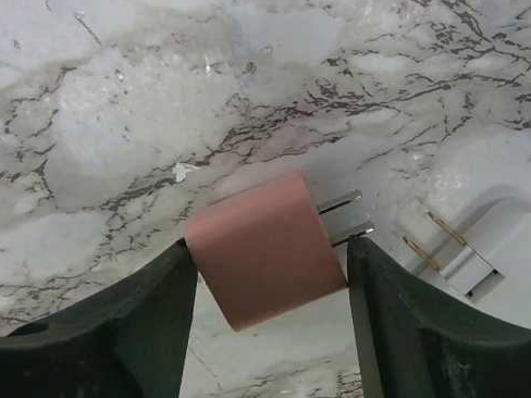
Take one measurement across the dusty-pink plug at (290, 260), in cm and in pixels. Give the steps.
True span ≈ 4.1 cm
Edges: (259, 185), (308, 302)
Apparent span = √((308 − 259)² + (302 − 185)²) = 127 px
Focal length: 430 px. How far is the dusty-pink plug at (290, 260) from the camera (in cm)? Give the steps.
Depth = focal length × true span / apparent span = 430 × 4.1 / 127 = 13.9 cm
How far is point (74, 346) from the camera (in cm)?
6.2
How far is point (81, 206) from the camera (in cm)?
16.2
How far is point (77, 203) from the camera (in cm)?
16.2
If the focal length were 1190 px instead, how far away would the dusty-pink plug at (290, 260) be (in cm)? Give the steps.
Depth = focal length × true span / apparent span = 1190 × 4.1 / 127 = 38.4 cm
